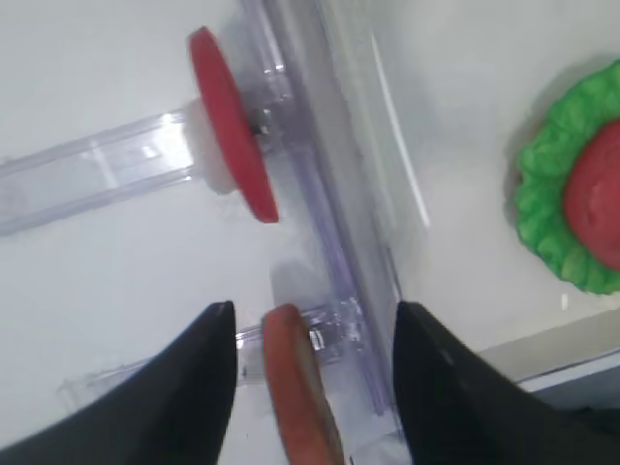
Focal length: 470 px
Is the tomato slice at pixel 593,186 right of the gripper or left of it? Right
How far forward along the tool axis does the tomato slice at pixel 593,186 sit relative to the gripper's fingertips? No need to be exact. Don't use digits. Twelve centimetres
